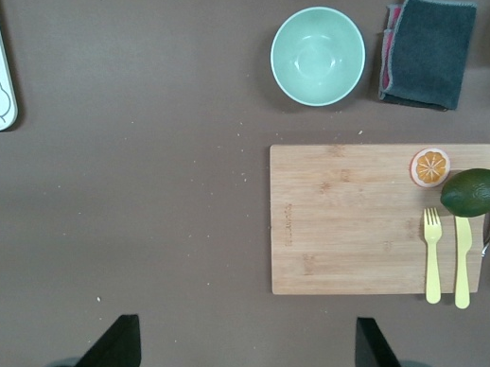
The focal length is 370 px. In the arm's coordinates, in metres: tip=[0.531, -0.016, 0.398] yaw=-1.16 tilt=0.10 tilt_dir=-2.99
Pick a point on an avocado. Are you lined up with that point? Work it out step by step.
Avocado: pixel (474, 191)
Going straight down, the gripper lands at: (272, 177)
Error right in the image ≈ 0.270 m
Error up in the image ≈ -0.011 m
Image right, in the arm's axes = (cos(yaw), sin(yaw)) = (cos(-1.16), sin(-1.16)) = (0.399, -0.917)
Image up, in the arm's axes = (-sin(yaw), cos(yaw)) = (0.917, 0.399)
Move = error right * image right + error up * image up = 0.270 * (0.399, -0.917) + (-0.011) * (0.917, 0.399) = (0.098, -0.252) m
Target = tip + move = (0.531, -0.016) + (0.098, -0.252) = (0.629, -0.268) m
Distance to move = sqrt(0.098^2 + (-0.252)^2) = 0.270 m
Lined up (within 0.02 m)? 0.270 >= 0.02, so no
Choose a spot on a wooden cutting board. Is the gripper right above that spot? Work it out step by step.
Wooden cutting board: pixel (347, 204)
Going straight down, the gripper lands at: (272, 177)
Error right in the image ≈ 0.112 m
Error up in the image ≈ -0.042 m
Image right, in the arm's axes = (cos(yaw), sin(yaw)) = (cos(-1.16), sin(-1.16)) = (0.399, -0.917)
Image up, in the arm's axes = (-sin(yaw), cos(yaw)) = (0.917, 0.399)
Move = error right * image right + error up * image up = 0.112 * (0.399, -0.917) + (-0.042) * (0.917, 0.399) = (0.006, -0.119) m
Target = tip + move = (0.531, -0.016) + (0.006, -0.119) = (0.537, -0.135) m
Distance to move = sqrt(0.006^2 + (-0.119)^2) = 0.119 m
Lined up (within 0.02 m)? 0.119 >= 0.02, so no
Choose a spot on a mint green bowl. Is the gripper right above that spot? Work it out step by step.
Mint green bowl: pixel (318, 51)
Going straight down, the gripper lands at: (272, 177)
Error right in the image ≈ 0.066 m
Error up in the image ≈ 0.175 m
Image right, in the arm's axes = (cos(yaw), sin(yaw)) = (cos(-1.16), sin(-1.16)) = (0.399, -0.917)
Image up, in the arm's axes = (-sin(yaw), cos(yaw)) = (0.917, 0.399)
Move = error right * image right + error up * image up = 0.066 * (0.399, -0.917) + 0.175 * (0.917, 0.399) = (0.187, 0.009) m
Target = tip + move = (0.531, -0.016) + (0.187, 0.009) = (0.718, -0.007) m
Distance to move = sqrt(0.187^2 + 0.009^2) = 0.187 m
Lined up (within 0.02 m)? 0.187 >= 0.02, so no
